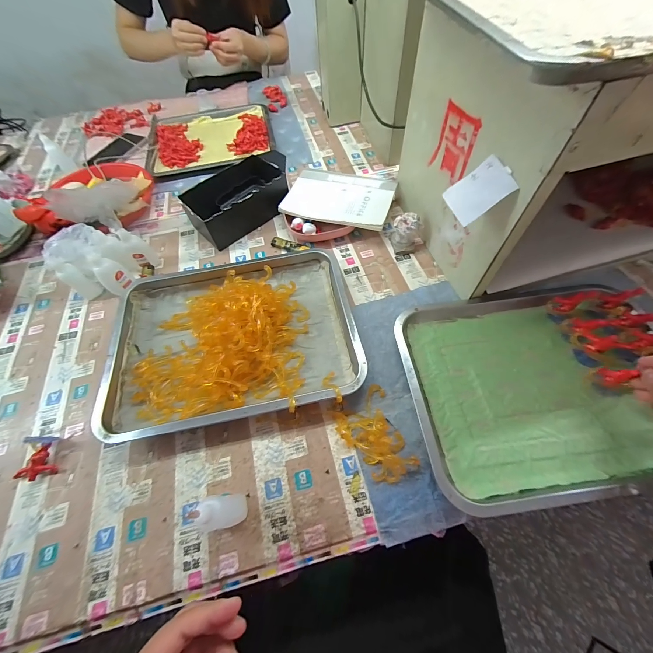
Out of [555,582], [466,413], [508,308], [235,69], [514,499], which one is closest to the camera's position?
[514,499]

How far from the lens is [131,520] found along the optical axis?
321 millimetres

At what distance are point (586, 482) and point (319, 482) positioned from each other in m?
0.288

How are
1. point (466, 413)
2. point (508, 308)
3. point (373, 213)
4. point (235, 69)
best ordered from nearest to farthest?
point (466, 413)
point (508, 308)
point (373, 213)
point (235, 69)

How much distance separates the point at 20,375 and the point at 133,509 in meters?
0.292

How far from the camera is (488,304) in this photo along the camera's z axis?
1.397 ft

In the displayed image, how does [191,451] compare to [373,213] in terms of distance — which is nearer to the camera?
[191,451]

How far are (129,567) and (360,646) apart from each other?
307 millimetres

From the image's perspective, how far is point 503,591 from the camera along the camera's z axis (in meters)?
0.767

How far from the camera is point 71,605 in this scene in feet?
0.938

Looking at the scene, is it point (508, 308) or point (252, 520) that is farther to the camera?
point (508, 308)

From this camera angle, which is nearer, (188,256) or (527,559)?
(188,256)

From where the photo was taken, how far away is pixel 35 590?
291 millimetres

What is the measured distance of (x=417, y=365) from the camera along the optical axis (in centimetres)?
38.6

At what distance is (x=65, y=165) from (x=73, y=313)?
0.492 meters

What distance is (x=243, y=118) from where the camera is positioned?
2.446 ft

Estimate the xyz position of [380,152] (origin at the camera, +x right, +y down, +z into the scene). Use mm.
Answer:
(126, -403, 650)

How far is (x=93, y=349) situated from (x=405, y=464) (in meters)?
0.485

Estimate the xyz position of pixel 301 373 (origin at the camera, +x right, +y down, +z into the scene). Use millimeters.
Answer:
(-35, 65, 387)

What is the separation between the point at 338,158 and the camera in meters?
0.654

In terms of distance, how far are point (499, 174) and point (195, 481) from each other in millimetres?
488

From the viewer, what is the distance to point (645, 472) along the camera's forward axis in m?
0.304

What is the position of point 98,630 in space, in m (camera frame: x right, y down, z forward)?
(-0.227, 0.303, 0.280)
